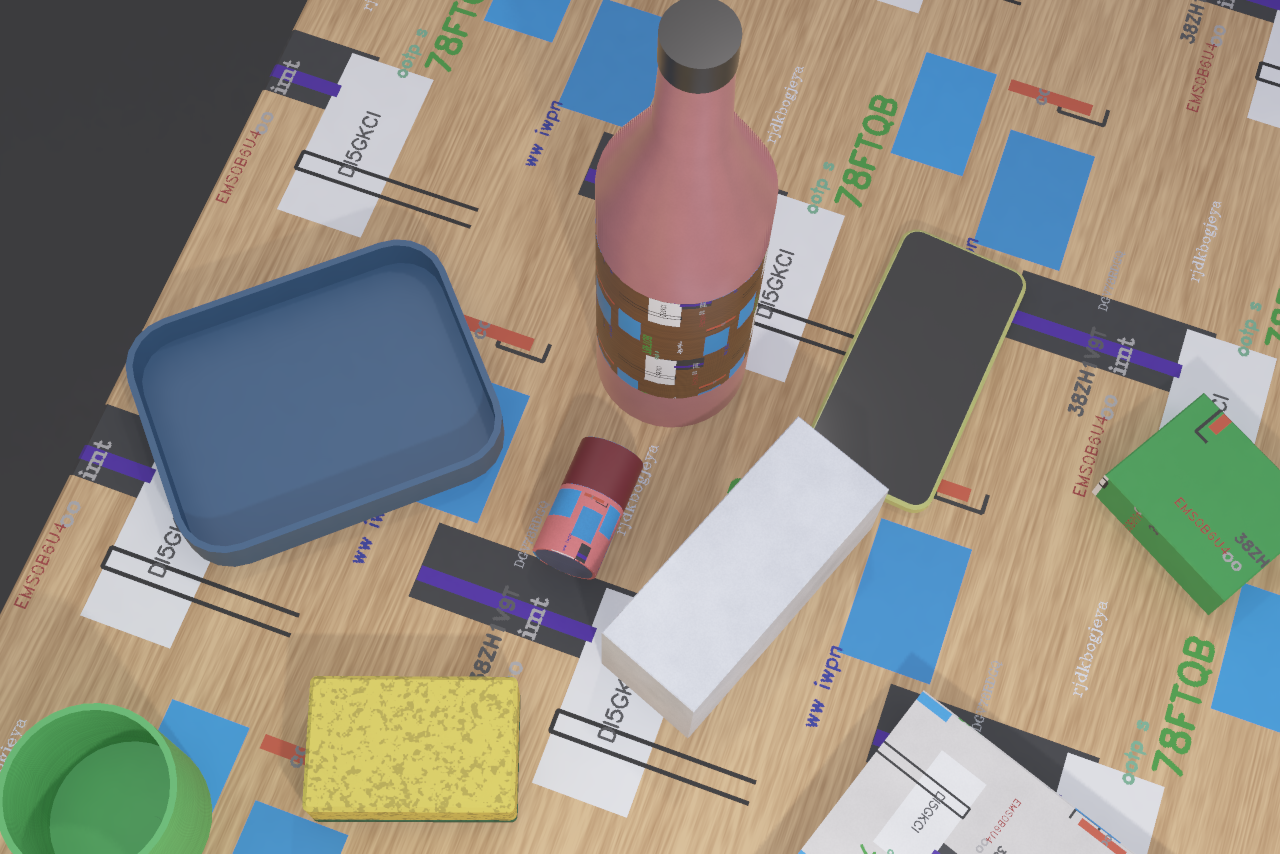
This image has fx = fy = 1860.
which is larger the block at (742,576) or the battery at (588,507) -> The block.
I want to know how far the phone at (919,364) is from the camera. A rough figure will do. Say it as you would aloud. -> Ninety-three centimetres.
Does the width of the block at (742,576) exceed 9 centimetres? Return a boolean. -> False
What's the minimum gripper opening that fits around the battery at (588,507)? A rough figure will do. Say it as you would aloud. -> Three centimetres.
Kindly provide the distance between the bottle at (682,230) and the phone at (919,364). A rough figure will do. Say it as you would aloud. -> Twenty-three centimetres.
